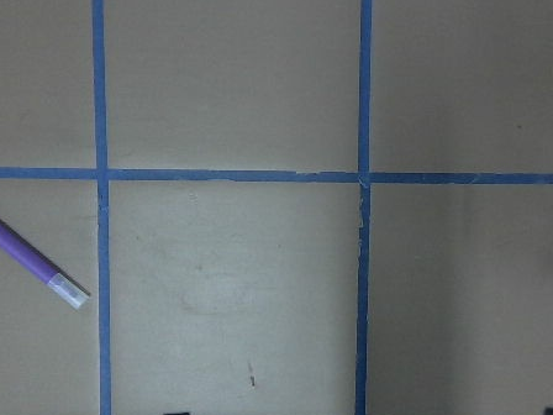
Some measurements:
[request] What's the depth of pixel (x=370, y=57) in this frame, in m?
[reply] It's roughly 0.519 m from the lens.
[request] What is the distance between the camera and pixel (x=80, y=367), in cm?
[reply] It's 55.2 cm away.
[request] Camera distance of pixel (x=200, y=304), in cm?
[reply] The camera is 54.2 cm from pixel (x=200, y=304).
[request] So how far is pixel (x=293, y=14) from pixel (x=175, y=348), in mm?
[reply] Looks like 328 mm.
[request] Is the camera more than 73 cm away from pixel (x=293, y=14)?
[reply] no
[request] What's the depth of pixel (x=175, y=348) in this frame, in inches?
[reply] Depth: 21.5 in.
